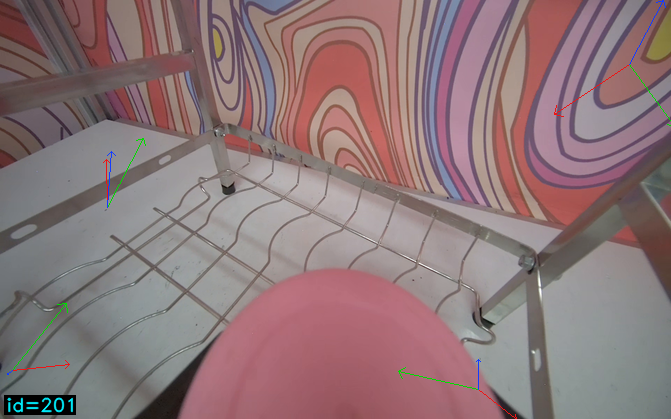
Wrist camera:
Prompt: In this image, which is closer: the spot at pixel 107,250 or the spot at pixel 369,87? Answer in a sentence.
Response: I'd say the spot at pixel 107,250.

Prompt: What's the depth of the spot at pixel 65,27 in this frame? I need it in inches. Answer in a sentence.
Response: That's 14.3 in.

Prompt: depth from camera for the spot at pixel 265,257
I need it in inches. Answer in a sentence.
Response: It's roughly 9.6 in from the lens.

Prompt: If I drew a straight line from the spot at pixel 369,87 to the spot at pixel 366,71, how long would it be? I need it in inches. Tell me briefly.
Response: approx 0.7 in

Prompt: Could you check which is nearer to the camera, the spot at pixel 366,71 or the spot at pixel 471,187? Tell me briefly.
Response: the spot at pixel 366,71

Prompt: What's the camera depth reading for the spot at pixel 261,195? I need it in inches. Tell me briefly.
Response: About 12.2 in from the camera.

